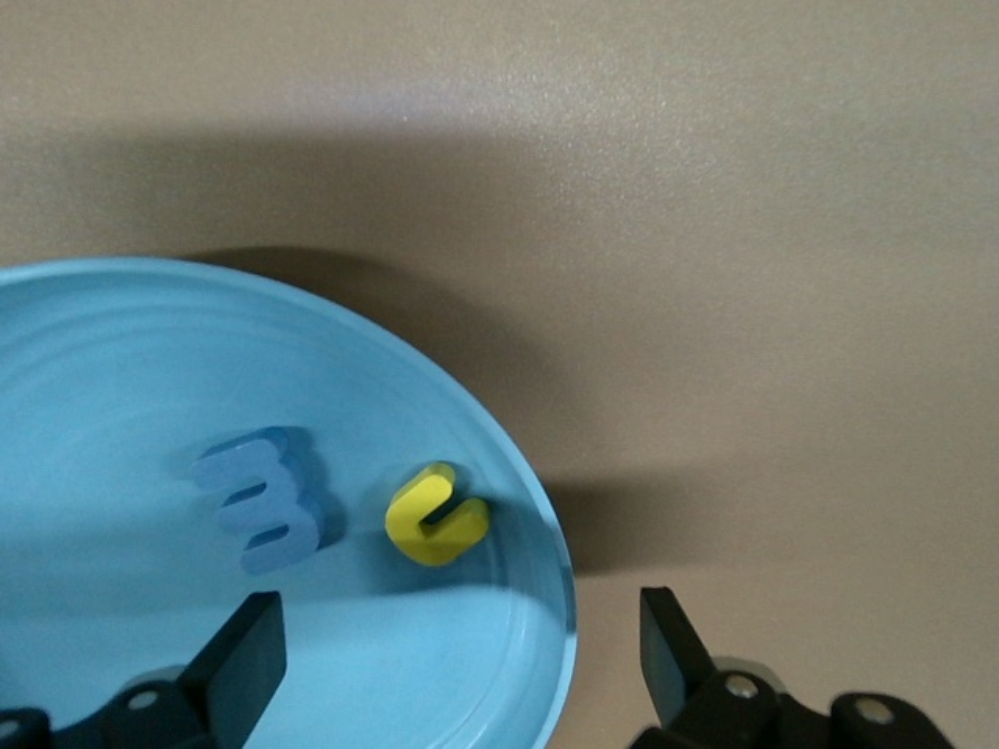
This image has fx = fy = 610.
Query: How much should the hand move in the plane perpendicular to the gripper's axis to point right at the blue plate at (141, 362)?
[A] 8 cm to the right and 6 cm down [B] 8 cm to the left and 6 cm down [C] 8 cm to the right and 6 cm up [D] 8 cm to the left and 6 cm up
Result: D
